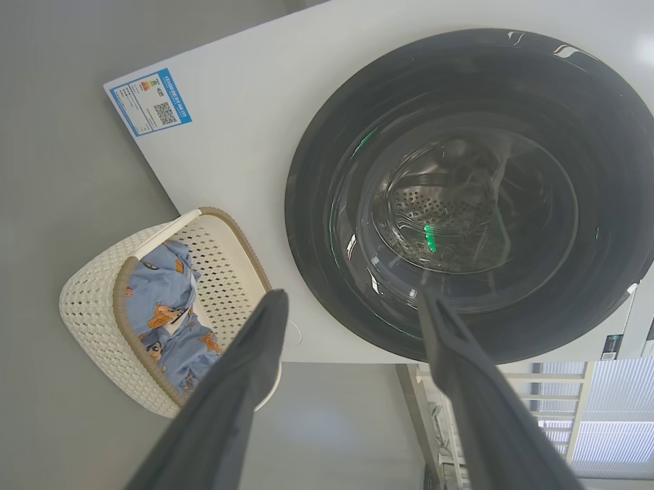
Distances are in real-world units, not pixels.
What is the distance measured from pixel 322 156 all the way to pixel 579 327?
0.427 meters

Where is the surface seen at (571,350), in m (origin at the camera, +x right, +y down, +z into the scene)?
(0.404, 0.176, 0.520)

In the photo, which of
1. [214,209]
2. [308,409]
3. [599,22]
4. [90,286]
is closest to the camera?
[599,22]

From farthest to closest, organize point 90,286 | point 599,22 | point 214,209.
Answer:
1. point 214,209
2. point 90,286
3. point 599,22

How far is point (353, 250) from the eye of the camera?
0.508m

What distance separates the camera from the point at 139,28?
557 mm

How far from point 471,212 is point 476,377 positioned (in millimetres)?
457

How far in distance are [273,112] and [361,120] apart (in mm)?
120

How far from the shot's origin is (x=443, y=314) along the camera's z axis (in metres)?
0.093

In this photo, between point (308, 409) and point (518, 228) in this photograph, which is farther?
point (308, 409)

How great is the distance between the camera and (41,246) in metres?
0.401

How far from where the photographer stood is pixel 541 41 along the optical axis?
286 mm

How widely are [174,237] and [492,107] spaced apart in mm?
475

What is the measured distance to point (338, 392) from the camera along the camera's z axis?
3.630ft

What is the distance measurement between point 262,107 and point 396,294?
338mm

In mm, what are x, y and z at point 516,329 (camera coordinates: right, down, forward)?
(287, 129, 489)

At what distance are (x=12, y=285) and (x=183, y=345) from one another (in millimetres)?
196

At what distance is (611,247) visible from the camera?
38.4 centimetres

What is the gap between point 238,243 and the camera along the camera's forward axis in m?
0.542

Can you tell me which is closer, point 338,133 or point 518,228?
point 338,133

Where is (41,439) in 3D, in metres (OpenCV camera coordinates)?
(-0.303, 0.208, 0.376)

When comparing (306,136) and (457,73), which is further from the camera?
(306,136)

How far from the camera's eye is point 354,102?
360 millimetres
